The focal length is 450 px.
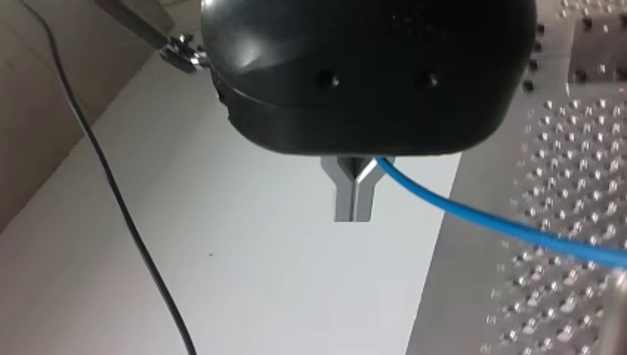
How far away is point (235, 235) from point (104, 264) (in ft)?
1.659

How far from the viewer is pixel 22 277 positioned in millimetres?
1734

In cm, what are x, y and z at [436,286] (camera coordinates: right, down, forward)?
(8.6, 6.9, 32.9)

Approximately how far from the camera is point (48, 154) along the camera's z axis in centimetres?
214.3

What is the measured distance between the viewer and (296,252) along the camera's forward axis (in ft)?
4.518

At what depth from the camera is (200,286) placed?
4.586 feet

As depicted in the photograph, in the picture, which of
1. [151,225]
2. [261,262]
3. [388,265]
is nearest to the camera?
[388,265]

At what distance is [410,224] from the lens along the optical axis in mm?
1316

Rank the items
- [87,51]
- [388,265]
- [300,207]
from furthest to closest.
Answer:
1. [87,51]
2. [300,207]
3. [388,265]

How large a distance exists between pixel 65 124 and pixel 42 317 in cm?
103.8

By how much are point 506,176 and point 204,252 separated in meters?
1.253

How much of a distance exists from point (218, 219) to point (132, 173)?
2.010 feet

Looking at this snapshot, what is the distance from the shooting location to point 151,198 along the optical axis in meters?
1.774

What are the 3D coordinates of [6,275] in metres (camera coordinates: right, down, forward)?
(-1.236, 0.335, 1.781)

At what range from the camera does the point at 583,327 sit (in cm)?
27.6

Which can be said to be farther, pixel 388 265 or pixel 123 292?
pixel 123 292

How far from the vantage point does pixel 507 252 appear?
0.326 m

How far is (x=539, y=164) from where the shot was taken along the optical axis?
364 mm

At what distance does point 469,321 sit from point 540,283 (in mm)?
54

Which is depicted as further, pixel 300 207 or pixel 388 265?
pixel 300 207

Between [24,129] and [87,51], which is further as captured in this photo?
[87,51]

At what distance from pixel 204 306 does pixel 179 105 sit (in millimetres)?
1161

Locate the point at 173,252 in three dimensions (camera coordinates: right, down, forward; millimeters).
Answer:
(-493, 207, 1534)
